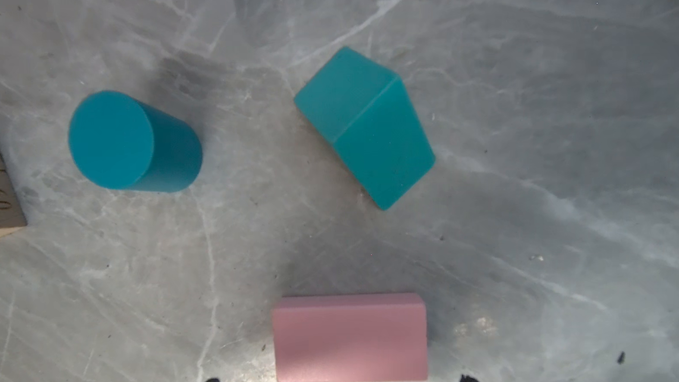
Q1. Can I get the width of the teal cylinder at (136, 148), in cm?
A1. 3 cm

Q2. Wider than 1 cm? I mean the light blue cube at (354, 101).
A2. yes

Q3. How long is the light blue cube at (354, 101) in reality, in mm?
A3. 57 mm

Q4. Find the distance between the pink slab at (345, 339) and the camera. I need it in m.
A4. 0.11 m

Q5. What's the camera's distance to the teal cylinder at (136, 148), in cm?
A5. 9 cm

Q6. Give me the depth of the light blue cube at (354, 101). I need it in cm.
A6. 10 cm

